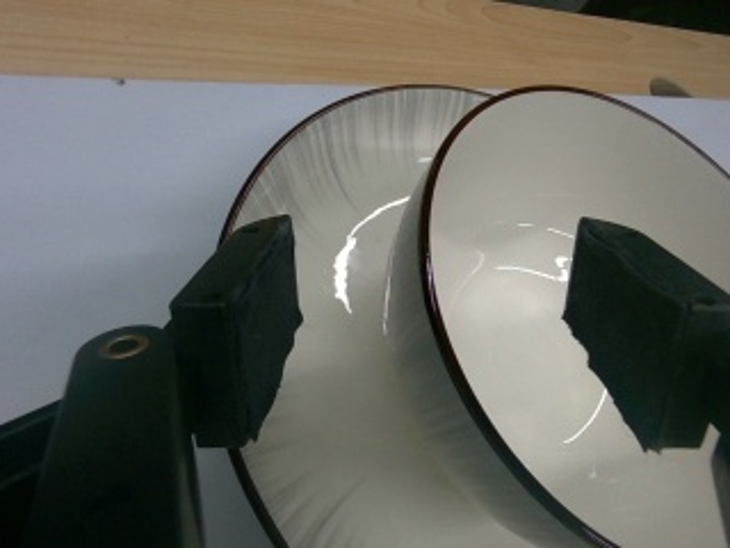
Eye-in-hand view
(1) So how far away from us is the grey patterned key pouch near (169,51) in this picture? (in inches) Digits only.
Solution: not in this picture
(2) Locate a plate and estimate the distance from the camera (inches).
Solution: (341,172), 6.4 inches
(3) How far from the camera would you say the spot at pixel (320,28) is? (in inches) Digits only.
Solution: 9.9
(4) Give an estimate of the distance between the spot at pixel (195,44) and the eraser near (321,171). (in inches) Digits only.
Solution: no eraser in view
